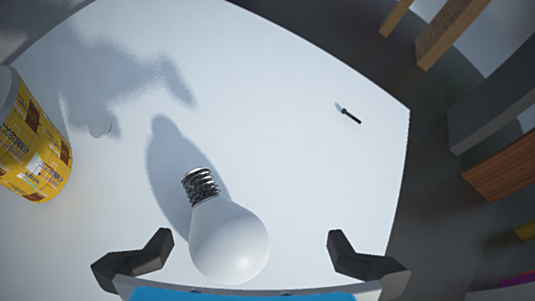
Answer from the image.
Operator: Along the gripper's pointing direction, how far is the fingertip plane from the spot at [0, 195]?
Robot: About 0.4 inches along the axis.
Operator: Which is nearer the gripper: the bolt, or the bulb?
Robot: The bulb — that one's closer.
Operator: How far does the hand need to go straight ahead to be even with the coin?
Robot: About 3.7 inches, forward only.
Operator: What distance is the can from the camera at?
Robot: 4.3 inches.
